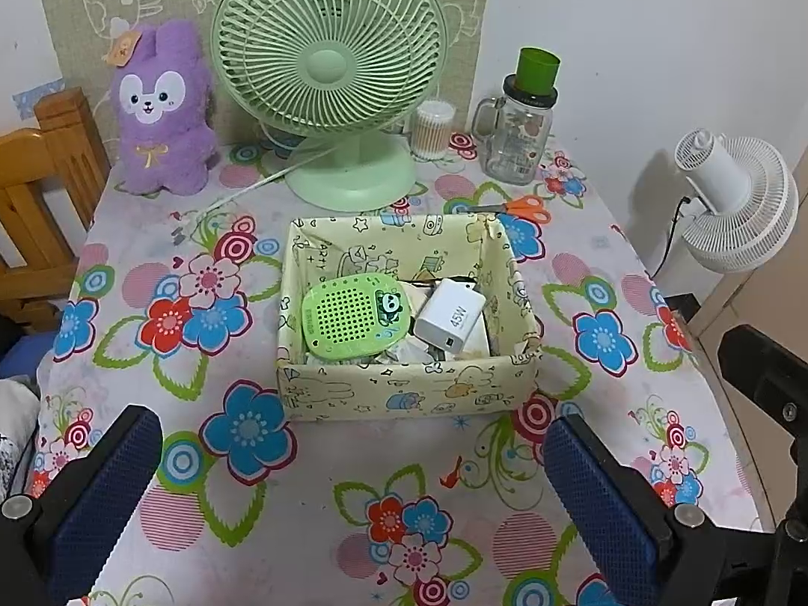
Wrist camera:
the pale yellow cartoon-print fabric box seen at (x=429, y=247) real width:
20 centimetres
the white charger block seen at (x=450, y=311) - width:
5 centimetres
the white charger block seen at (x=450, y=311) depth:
40 centimetres
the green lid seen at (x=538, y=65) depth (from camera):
48 centimetres
